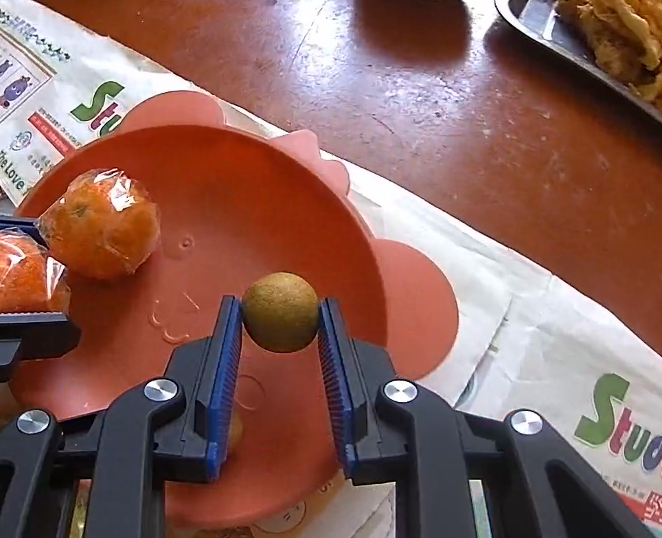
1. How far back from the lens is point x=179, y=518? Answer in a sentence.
The range from the camera to point x=179, y=518 is 10.0 cm.
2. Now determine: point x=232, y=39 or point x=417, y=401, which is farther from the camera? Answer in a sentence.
In terms of distance to the camera, between point x=232, y=39 and point x=417, y=401 the larger belongs to point x=232, y=39.
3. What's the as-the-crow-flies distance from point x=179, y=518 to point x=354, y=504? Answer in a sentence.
The distance of point x=179, y=518 from point x=354, y=504 is about 5.9 cm.
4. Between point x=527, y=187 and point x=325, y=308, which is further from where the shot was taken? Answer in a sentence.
Of the two, point x=325, y=308 and point x=527, y=187, the farther is point x=527, y=187.
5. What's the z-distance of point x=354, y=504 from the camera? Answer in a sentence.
Point x=354, y=504 has a depth from the camera of 13.0 cm.
